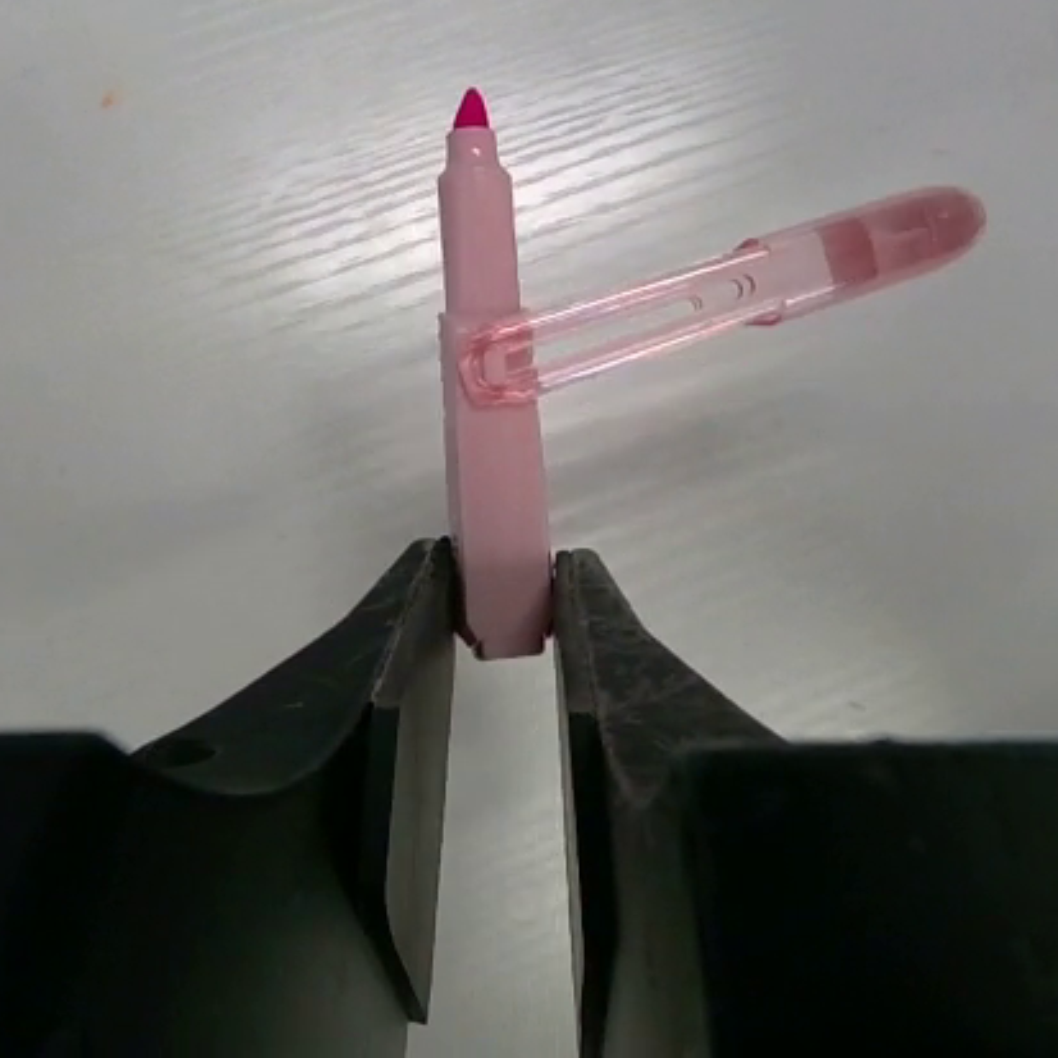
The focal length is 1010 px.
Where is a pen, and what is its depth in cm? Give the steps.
Pixel: (495, 444)
Endpoints: (469, 90), (508, 658)
Size in the image = sqrt((508 - 469)^2 + (658 - 90)^2) = 569 px
True size: about 8.1 cm
Depth = focal length * true size / size in the image = 1010 * 8.1 / 569 = 14.4 cm
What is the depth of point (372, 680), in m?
0.093
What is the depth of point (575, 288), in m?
0.201
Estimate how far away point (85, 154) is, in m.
0.185
